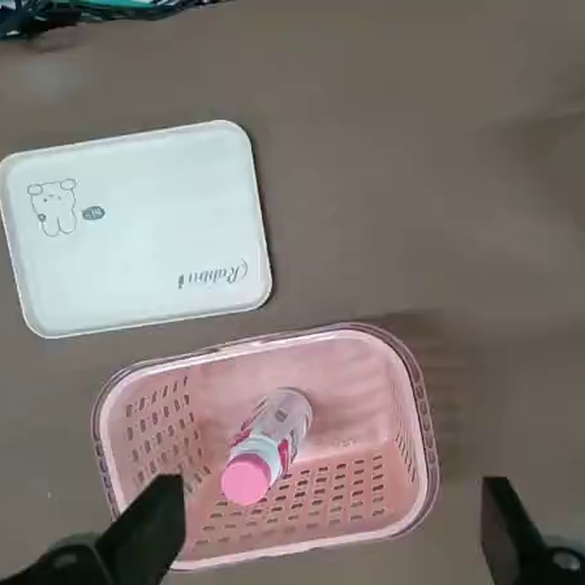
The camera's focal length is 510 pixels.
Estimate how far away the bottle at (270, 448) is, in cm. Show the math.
Actual span ≈ 5.5 cm
Edges: (240, 432), (291, 460)
Apparent span = √((291 - 240)² + (460 - 432)²) = 58 px
Distance from the camera = focal length × actual span / apparent span = 510 × 5.5 / 58 = 48.4 cm
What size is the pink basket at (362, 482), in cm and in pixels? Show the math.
Actual span ≈ 29.6 cm
Edges: (104, 474), (430, 419)
Apparent span = √((430 - 104)² + (474 - 419)²) = 331 px
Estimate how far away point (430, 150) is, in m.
0.585
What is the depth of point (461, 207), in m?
0.590
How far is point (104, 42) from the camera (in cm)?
58.2
